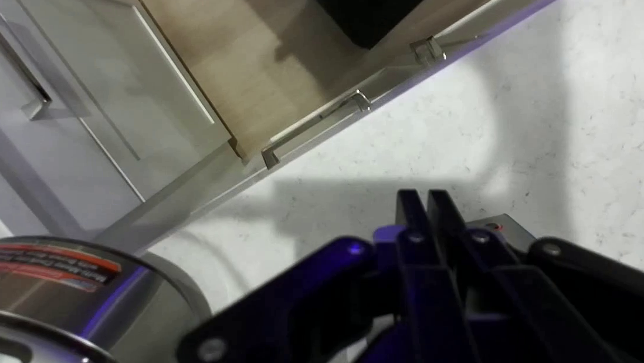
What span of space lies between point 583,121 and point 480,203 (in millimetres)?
110

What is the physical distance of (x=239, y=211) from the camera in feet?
1.227

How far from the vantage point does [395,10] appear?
20.04 inches

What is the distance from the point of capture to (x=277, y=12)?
4.016ft

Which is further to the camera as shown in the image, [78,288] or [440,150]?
[440,150]

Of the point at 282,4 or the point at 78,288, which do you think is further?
the point at 282,4

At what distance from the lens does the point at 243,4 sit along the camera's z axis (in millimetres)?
1221

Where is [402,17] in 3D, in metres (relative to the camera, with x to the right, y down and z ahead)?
(0.097, -0.198, 0.512)

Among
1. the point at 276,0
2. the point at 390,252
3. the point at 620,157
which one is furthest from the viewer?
the point at 276,0

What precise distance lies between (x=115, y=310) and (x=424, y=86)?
27.6 centimetres

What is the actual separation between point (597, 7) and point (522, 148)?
0.412ft

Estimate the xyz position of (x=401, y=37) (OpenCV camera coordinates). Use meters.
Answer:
(0.228, -0.412, 1.212)

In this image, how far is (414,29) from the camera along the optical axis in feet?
3.954

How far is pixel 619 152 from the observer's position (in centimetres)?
36.2

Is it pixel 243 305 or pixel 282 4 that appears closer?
pixel 243 305

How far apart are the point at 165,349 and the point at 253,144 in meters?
1.032

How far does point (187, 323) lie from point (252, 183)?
0.120m

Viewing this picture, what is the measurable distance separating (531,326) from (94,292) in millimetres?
283

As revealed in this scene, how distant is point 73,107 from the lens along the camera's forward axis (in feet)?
1.985

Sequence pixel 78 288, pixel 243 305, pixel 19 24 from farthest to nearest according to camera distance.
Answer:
pixel 19 24 > pixel 78 288 > pixel 243 305

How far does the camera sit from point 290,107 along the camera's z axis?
1277mm

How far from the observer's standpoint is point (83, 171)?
54.6 centimetres

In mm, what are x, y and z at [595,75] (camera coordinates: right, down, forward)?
(227, -88, 346)
